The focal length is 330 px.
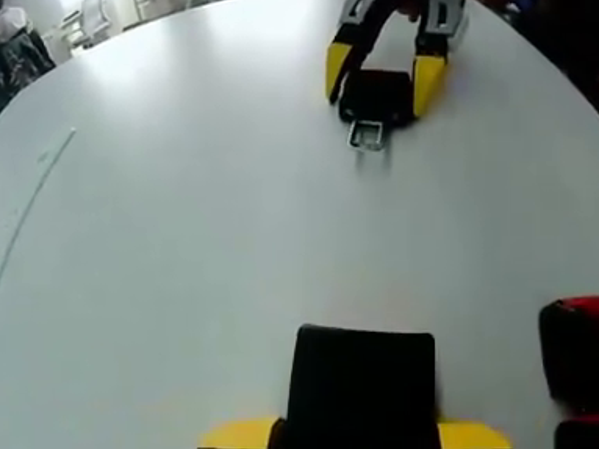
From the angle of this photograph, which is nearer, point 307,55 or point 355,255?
point 355,255

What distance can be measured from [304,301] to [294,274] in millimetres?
15

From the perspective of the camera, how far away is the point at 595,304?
9.9cm

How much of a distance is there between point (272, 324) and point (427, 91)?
0.181 meters

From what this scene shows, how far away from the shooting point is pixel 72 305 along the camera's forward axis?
0.174 meters

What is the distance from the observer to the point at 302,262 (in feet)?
0.547

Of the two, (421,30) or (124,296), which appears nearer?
(124,296)

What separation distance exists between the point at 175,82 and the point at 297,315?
0.987 feet

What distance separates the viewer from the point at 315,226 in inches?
7.05

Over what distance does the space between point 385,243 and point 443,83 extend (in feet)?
0.598

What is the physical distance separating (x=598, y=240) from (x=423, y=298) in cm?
13.0

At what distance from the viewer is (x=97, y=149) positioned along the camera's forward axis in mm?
275

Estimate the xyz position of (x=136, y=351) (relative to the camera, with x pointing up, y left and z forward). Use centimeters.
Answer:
(-6.3, 8.8, 15.0)

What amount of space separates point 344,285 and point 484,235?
0.268ft

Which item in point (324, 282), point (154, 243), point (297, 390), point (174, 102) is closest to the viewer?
point (297, 390)

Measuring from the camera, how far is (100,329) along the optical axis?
0.161 metres

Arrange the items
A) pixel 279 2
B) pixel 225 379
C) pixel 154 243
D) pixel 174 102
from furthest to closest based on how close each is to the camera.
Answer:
1. pixel 279 2
2. pixel 174 102
3. pixel 154 243
4. pixel 225 379

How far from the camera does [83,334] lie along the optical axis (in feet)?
0.527

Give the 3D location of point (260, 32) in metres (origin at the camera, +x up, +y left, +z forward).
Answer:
(0.254, 0.060, 0.385)

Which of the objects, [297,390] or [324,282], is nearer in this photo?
[297,390]

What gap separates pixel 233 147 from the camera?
232 millimetres

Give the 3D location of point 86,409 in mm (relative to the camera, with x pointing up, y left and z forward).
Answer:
(-94, 122, 133)

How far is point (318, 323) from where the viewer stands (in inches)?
5.75
